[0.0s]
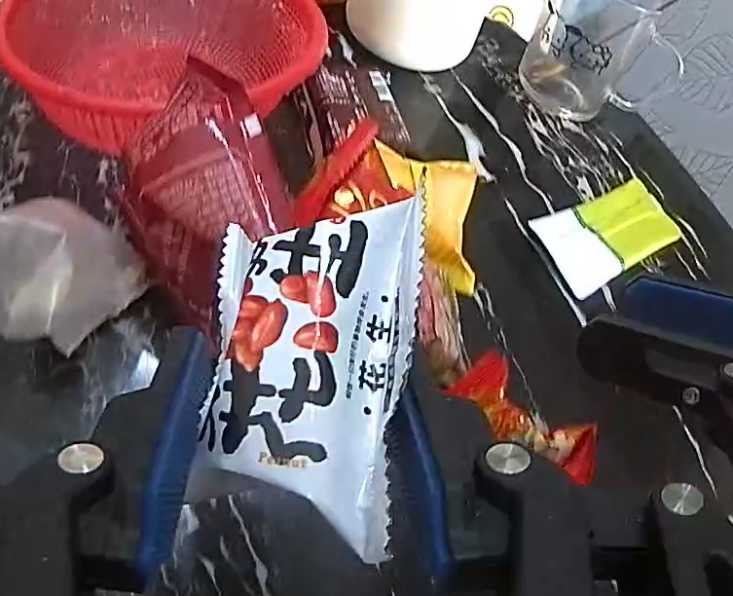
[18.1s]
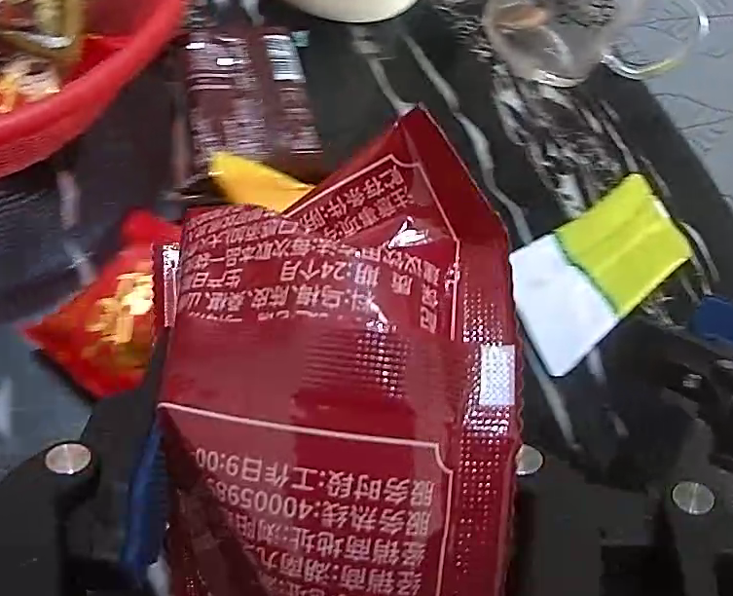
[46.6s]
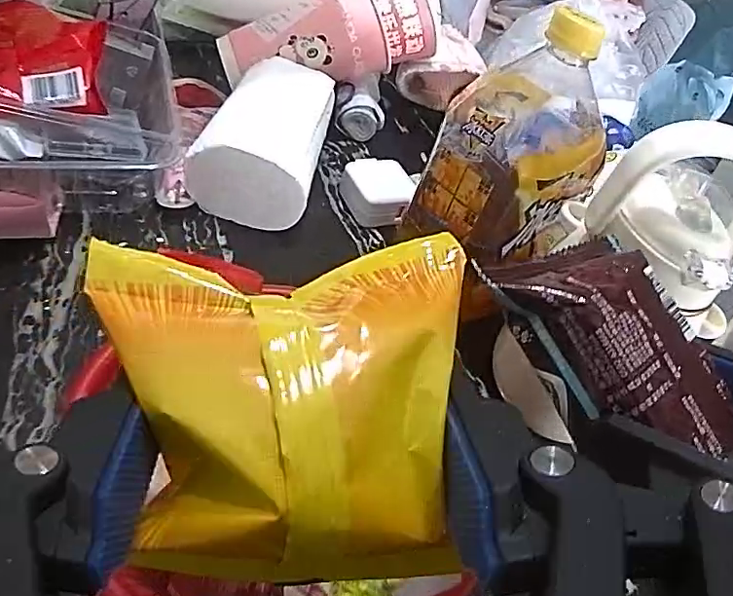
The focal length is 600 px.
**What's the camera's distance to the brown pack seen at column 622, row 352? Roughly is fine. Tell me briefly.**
Around 15 cm.

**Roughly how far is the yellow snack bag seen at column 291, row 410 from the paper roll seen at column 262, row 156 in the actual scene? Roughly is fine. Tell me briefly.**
Roughly 28 cm in a straight line.

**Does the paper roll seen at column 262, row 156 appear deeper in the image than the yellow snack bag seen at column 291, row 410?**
Yes

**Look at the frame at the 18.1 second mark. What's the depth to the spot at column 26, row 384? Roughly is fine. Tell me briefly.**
About 17 cm.

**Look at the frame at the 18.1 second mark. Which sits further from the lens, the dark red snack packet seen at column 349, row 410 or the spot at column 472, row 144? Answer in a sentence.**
The spot at column 472, row 144, it's more distant.

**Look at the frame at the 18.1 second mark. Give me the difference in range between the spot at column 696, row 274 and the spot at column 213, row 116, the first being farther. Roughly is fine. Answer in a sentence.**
It's 9 cm farther away.

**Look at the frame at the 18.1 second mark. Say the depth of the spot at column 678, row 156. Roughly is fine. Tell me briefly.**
Roughly 33 cm.

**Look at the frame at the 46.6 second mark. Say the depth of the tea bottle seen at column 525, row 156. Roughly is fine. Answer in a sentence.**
The camera is 28 cm from the tea bottle seen at column 525, row 156.

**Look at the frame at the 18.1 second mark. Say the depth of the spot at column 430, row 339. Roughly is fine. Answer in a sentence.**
The camera is 8 cm from the spot at column 430, row 339.

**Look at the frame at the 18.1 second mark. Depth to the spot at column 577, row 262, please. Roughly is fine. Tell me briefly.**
Close to 25 cm.

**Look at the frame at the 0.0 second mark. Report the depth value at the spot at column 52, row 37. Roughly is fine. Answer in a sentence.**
The camera is 28 cm from the spot at column 52, row 37.

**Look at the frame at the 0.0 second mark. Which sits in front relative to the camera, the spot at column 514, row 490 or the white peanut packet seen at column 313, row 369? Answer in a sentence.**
The spot at column 514, row 490 is in front.

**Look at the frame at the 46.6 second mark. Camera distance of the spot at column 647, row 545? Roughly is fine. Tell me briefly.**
Approximately 7 cm.

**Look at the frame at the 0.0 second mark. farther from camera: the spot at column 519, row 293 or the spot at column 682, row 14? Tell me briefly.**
Farther: the spot at column 682, row 14

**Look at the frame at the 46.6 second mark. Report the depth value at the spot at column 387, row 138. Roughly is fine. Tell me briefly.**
Depth: 51 cm.

